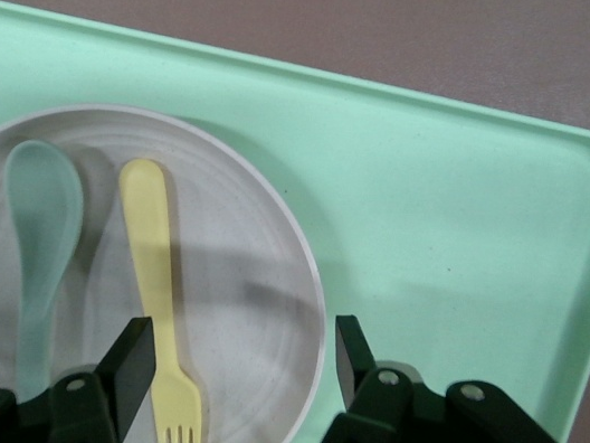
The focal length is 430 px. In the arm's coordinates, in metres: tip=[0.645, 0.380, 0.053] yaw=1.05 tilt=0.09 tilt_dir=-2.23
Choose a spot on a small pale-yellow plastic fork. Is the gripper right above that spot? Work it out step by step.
Small pale-yellow plastic fork: pixel (174, 392)
Spot straight below the gripper: (259, 287)
Error right in the picture ≈ -0.043 m
Error up in the picture ≈ -0.054 m
Picture right, in the arm's axes = (cos(yaw), sin(yaw)) = (cos(1.05), sin(1.05)) = (0.498, 0.867)
Picture up, in the arm's axes = (-sin(yaw), cos(yaw)) = (-0.867, 0.498)
Move = error right × picture right + error up × picture up = -0.043 × (0.498, 0.867) + (-0.054) × (-0.867, 0.498) = (0.025, -0.064) m
New position = tip + move = (0.645, 0.380) + (0.025, -0.064) = (0.670, 0.316) m
Length of the move = √(0.025² + (-0.064)²) = 0.069 m
Lined up (within 0.02 m)? 0.069 ≥ 0.02, so no
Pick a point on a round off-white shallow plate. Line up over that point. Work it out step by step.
Round off-white shallow plate: pixel (249, 305)
Spot straight below the gripper: (259, 287)
Error right in the picture ≈ -0.005 m
Error up in the picture ≈ -0.010 m
Picture right, in the arm's axes = (cos(yaw), sin(yaw)) = (cos(1.05), sin(1.05)) = (0.498, 0.867)
Picture up, in the arm's axes = (-sin(yaw), cos(yaw)) = (-0.867, 0.498)
Move = error right × picture right + error up × picture up = -0.005 × (0.498, 0.867) + (-0.010) × (-0.867, 0.498) = (0.006, -0.009) m
New position = tip + move = (0.645, 0.380) + (0.006, -0.009) = (0.651, 0.371) m
Length of the move = √(0.006² + (-0.009)²) = 0.011 m
Lined up before moving (within 0.02 m)? 0.011 < 0.02, so yes
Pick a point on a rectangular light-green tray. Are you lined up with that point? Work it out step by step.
Rectangular light-green tray: pixel (465, 225)
Spot straight below the gripper: (259, 287)
Error right in the picture ≈ 0.099 m
Error up in the picture ≈ 0.031 m
Picture right, in the arm's axes = (cos(yaw), sin(yaw)) = (cos(1.05), sin(1.05)) = (0.498, 0.867)
Picture up, in the arm's axes = (-sin(yaw), cos(yaw)) = (-0.867, 0.498)
Move = error right × picture right + error up × picture up = 0.099 × (0.498, 0.867) + 0.031 × (-0.867, 0.498) = (0.022, 0.101) m
New position = tip + move = (0.645, 0.380) + (0.022, 0.101) = (0.667, 0.481) m
Length of the move = √(0.022² + 0.101²) = 0.103 m
Lined up (within 0.02 m)? 0.103 ≥ 0.02, so no
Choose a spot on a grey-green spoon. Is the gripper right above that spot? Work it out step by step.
Grey-green spoon: pixel (43, 186)
Spot straight below the gripper: (259, 287)
Error right in the picture ≈ -0.098 m
Error up in the picture ≈ 0.052 m
Picture right, in the arm's axes = (cos(yaw), sin(yaw)) = (cos(1.05), sin(1.05)) = (0.498, 0.867)
Picture up, in the arm's axes = (-sin(yaw), cos(yaw)) = (-0.867, 0.498)
Move = error right × picture right + error up × picture up = -0.098 × (0.498, 0.867) + 0.052 × (-0.867, 0.498) = (-0.094, -0.059) m
New position = tip + move = (0.645, 0.380) + (-0.094, -0.059) = (0.551, 0.321) m
Length of the move = √((-0.094)² + (-0.059)²) = 0.111 m
Lined up (within 0.02 m)? 0.111 ≥ 0.02, so no
